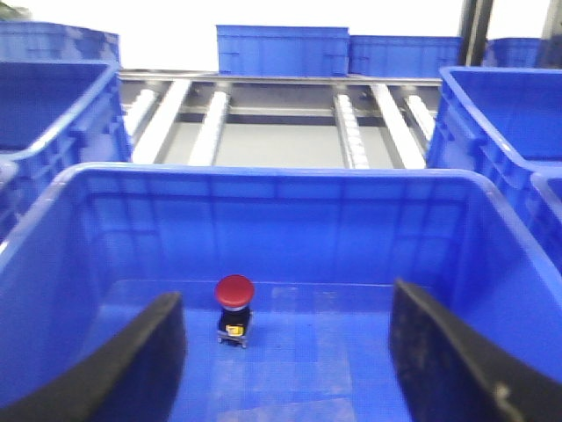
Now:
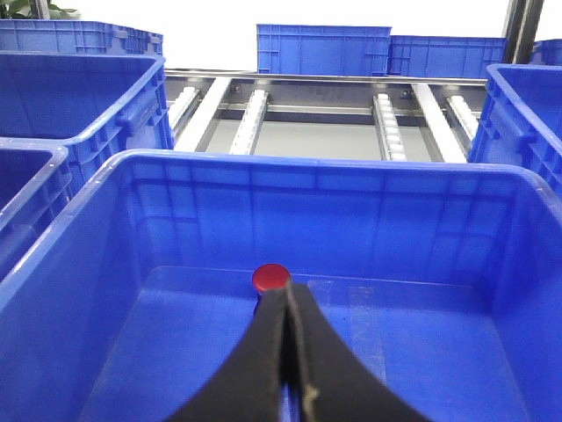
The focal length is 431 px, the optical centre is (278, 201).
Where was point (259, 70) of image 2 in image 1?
[220, 72]
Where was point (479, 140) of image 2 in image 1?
[434, 141]
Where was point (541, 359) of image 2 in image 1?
hidden
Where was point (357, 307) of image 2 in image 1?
[322, 312]
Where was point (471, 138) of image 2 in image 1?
[428, 138]
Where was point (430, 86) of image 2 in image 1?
[389, 87]
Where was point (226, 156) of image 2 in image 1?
[185, 168]
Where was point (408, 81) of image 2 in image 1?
[367, 82]
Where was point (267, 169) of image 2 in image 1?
[227, 179]
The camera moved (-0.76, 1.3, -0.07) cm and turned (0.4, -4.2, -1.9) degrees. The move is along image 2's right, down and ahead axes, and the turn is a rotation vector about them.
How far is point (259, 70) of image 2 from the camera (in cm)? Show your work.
Match in image 1: (220, 72)
Lens distortion: small
With the camera's turn undone = (220, 72) rotated by (-0.4, 4.2, 1.9) degrees = (256, 75)
Disparity in y = 75 - 70 = 5 px, too small to triangulate
Depth by eye ≈ 145.0 cm
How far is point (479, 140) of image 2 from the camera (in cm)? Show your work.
Match in image 1: (434, 141)
Lens distortion: small
With the camera's turn undone = (434, 141) rotated by (-0.4, 4.2, 1.9) degrees = (473, 148)
Disparity in y = 148 - 140 = 8 px, too small to triangulate
Depth by eye ≈ 72.1 cm
